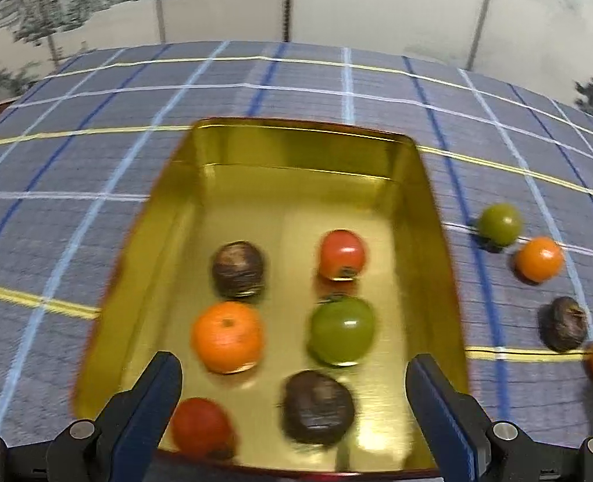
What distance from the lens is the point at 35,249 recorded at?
0.767ft

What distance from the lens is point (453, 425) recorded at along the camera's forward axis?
73 mm

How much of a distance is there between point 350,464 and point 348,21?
920 millimetres

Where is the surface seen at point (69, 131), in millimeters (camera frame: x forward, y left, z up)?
(352, 271, 136)

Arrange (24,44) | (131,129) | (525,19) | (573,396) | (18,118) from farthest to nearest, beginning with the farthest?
1. (24,44)
2. (525,19)
3. (18,118)
4. (131,129)
5. (573,396)

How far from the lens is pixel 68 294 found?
0.209m

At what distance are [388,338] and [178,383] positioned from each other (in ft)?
0.454

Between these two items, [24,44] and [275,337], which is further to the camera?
[24,44]

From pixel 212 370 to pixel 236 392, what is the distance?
0.062 ft

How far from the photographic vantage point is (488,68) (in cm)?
78.7

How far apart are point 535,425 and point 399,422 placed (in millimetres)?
93

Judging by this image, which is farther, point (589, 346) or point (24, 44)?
point (24, 44)

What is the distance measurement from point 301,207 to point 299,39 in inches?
29.45

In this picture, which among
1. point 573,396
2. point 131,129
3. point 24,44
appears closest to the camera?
point 573,396

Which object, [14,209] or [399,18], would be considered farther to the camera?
[399,18]

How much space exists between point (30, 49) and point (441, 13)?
1.464 metres

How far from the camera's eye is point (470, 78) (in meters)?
0.515

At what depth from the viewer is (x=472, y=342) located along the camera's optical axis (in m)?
0.200

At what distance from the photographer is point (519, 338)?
0.202 m

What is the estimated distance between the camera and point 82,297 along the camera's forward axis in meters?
0.209

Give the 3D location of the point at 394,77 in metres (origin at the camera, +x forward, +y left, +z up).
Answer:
(0.470, -0.143, 0.241)

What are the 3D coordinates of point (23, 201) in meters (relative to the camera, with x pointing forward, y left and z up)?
(0.271, 0.264, 0.043)

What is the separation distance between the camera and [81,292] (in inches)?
8.32
